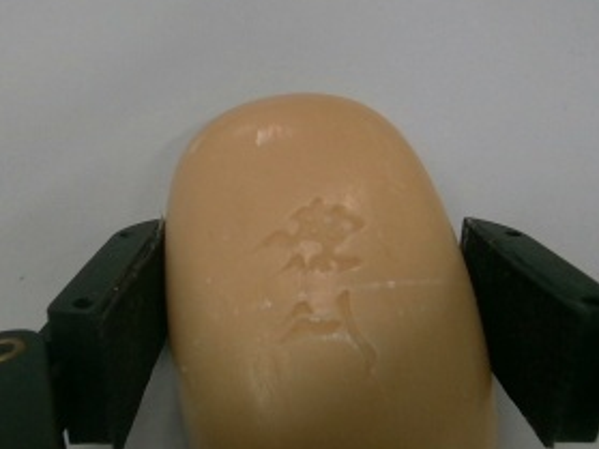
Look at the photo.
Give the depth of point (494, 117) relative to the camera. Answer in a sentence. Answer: I'd estimate 12.4 cm.
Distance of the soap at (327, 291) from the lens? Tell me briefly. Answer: Close to 7.0 cm.
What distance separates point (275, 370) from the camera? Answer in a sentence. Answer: The depth is 6.5 cm.
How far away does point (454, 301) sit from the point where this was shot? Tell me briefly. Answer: Close to 7.6 cm.
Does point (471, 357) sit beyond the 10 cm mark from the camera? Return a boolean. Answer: false
